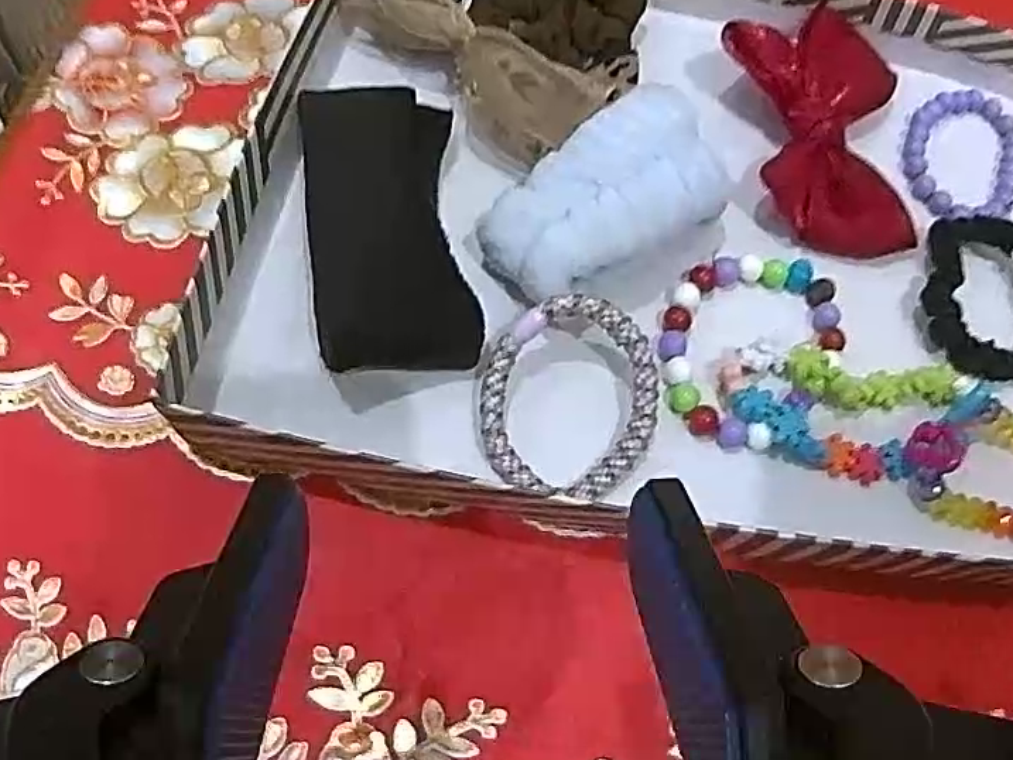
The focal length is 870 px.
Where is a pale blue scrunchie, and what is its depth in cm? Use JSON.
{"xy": [603, 206], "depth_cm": 26.2}
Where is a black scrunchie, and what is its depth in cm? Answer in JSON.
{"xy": [950, 291], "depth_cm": 27.3}
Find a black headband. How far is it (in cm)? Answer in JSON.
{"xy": [384, 249], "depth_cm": 25.7}
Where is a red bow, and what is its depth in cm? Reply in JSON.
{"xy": [822, 136], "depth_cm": 29.8}
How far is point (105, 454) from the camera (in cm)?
26.1
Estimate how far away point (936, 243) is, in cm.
28.6
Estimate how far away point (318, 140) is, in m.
0.282
